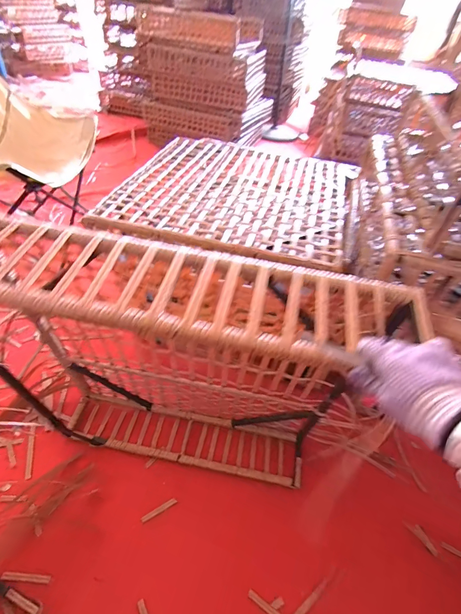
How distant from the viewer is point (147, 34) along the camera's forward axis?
195.6 centimetres

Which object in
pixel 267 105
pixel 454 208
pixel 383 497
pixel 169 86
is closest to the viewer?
pixel 454 208

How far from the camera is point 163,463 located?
809mm

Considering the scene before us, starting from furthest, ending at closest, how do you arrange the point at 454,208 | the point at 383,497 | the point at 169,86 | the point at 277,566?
the point at 169,86 > the point at 383,497 > the point at 277,566 > the point at 454,208

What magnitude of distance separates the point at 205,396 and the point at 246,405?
0.10m

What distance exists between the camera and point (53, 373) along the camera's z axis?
0.94m

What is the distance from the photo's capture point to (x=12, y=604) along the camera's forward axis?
1.987 feet

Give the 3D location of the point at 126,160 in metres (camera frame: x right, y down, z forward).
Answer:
(-0.659, -0.924, 2.046)

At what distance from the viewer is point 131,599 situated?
2.115ft

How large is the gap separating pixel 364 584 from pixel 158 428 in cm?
57.4

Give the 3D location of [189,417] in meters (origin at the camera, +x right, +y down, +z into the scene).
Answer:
(-0.112, 0.300, 0.881)

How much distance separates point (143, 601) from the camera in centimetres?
64.2

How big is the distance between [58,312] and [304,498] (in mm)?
734

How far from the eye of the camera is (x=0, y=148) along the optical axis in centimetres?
121.8

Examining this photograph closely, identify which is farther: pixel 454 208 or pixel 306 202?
pixel 306 202

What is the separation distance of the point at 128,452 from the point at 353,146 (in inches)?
83.52

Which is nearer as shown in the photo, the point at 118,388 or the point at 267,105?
the point at 118,388

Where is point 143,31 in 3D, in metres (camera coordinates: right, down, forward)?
(-0.529, -1.677, 1.969)

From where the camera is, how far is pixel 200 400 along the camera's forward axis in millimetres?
825

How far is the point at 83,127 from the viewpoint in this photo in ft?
4.10

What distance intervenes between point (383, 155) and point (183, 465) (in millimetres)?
935

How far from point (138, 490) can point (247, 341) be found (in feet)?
2.06

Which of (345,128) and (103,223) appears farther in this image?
(345,128)
